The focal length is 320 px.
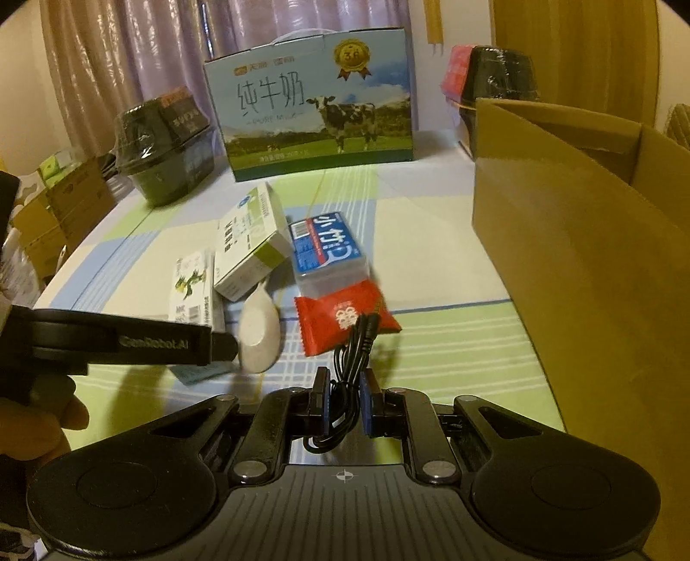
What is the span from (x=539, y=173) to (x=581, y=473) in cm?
15.4

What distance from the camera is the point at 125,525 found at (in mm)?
34

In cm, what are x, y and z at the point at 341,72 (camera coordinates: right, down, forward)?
(-0.2, -28.5, 33.6)

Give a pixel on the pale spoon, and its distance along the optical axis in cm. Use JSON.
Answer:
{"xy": [259, 329], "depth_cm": 21.4}

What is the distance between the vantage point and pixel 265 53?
0.317 metres

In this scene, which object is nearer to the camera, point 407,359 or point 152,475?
point 152,475

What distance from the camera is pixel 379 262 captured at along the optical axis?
0.888ft

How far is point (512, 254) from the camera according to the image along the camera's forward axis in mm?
205

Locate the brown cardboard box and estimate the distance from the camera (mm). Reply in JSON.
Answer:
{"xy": [581, 259], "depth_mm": 119}

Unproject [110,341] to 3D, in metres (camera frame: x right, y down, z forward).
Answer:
(-0.090, 0.017, 0.102)

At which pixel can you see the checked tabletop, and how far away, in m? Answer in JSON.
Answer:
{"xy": [430, 241], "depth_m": 0.283}

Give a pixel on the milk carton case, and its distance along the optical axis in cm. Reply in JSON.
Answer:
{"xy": [311, 108], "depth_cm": 37.3}

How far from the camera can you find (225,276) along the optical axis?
24.0 centimetres

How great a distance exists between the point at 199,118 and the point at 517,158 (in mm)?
492

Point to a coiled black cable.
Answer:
(349, 380)

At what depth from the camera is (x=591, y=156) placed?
0.218m

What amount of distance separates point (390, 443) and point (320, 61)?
41.3cm

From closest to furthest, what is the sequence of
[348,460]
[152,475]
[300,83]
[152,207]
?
[152,475] → [348,460] → [300,83] → [152,207]

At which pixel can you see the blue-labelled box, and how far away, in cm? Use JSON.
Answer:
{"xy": [327, 251], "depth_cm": 23.8}

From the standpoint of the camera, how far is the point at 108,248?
38.1cm

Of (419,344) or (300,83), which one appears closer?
(419,344)

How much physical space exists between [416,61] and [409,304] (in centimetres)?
117.6

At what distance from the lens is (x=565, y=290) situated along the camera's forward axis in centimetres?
13.9
